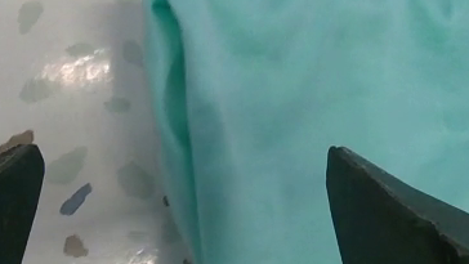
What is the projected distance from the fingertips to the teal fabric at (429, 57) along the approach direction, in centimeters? 9.6 cm.
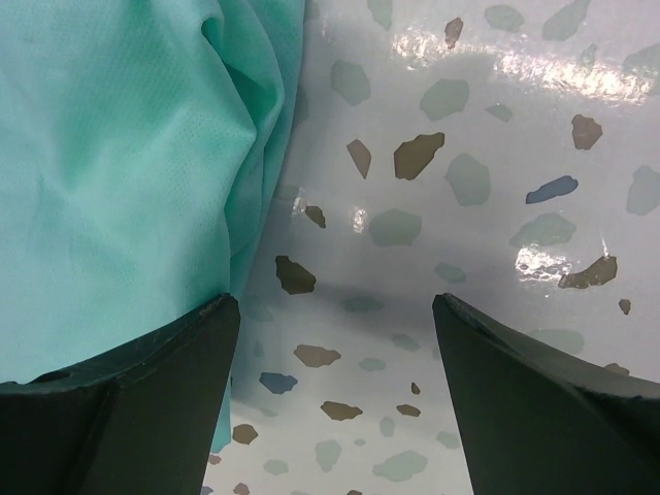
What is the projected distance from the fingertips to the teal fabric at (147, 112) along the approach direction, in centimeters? 3.3 cm.
